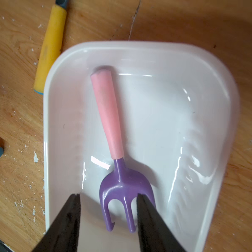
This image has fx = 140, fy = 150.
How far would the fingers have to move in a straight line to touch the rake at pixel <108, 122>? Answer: about 0.091 meters
